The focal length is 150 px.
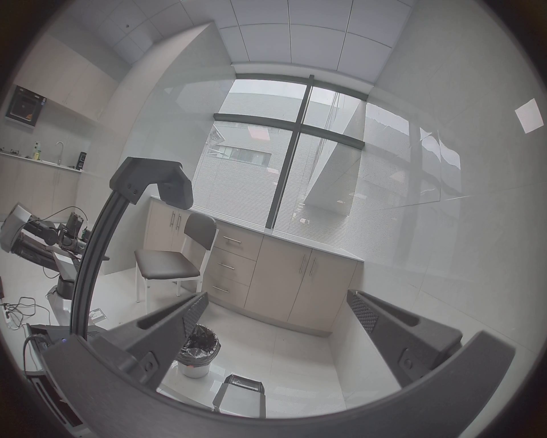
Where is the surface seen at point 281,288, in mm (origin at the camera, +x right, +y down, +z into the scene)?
(61, 538, 1084)

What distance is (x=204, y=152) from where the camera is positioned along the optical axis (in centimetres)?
178.9

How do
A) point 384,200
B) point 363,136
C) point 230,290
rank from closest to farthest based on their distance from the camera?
point 384,200 → point 230,290 → point 363,136

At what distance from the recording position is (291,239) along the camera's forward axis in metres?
1.105

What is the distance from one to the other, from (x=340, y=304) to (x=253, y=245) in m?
0.843

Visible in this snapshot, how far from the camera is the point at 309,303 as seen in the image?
1054mm

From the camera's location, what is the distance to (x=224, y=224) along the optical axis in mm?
1142

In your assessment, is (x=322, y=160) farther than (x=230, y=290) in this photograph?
Yes

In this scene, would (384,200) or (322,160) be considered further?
(322,160)

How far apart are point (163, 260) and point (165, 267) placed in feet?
0.316

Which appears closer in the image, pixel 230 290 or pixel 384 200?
pixel 384 200

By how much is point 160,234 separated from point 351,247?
6.066ft

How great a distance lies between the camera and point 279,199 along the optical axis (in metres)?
1.563

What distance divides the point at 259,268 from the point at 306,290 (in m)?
0.404

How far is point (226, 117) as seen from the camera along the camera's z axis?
173.5cm

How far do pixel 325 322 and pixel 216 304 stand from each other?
3.205 ft

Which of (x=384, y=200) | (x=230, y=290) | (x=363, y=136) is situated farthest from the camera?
(x=363, y=136)

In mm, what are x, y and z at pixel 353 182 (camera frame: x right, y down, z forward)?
(920, -420, 1555)

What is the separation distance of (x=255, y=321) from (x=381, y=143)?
77.16 inches

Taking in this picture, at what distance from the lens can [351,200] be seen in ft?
5.078

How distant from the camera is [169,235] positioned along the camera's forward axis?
3.971 feet

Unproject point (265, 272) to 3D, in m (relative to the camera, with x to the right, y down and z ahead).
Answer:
(-0.060, 0.413, 1.100)

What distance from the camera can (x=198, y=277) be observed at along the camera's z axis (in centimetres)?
89.1
